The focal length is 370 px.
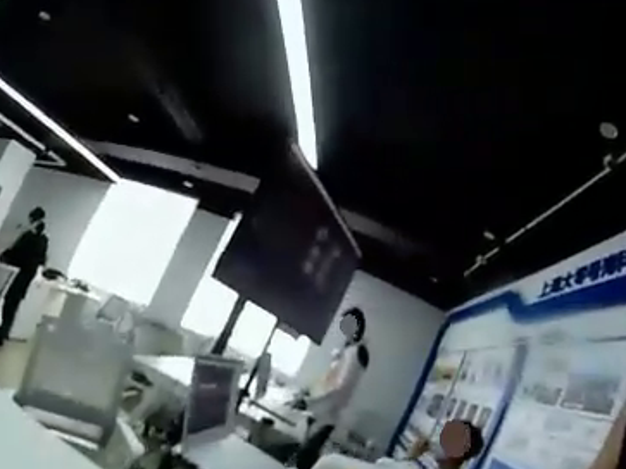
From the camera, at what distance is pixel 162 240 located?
4.997 m

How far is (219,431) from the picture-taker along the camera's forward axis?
89.7 cm

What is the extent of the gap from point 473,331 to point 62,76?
4.956 metres

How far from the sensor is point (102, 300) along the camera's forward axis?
13.016 ft

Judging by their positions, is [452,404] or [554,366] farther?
[452,404]

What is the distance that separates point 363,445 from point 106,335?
3300mm

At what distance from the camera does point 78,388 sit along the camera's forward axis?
1164mm

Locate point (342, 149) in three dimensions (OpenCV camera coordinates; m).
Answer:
(0.265, -0.755, 3.141)

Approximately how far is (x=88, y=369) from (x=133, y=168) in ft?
14.805

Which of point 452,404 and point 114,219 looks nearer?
point 452,404

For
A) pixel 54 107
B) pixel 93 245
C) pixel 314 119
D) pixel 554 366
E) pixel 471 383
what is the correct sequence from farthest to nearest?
1. pixel 93 245
2. pixel 54 107
3. pixel 471 383
4. pixel 314 119
5. pixel 554 366

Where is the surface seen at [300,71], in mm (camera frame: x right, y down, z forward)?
(-34, -894, 1841)

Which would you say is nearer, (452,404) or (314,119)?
(314,119)

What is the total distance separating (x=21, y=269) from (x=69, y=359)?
2.063 meters

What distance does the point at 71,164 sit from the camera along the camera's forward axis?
5017 millimetres

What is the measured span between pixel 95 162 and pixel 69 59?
2083mm

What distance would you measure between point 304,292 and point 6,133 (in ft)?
20.615

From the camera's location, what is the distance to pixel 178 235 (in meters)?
5.034

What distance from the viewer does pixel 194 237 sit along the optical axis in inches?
199.35

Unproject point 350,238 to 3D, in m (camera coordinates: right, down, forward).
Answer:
(0.120, 0.011, 1.165)

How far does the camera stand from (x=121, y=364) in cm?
134.4

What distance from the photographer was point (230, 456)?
2.691 feet

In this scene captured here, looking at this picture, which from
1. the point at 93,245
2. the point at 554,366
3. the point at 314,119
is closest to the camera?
the point at 554,366
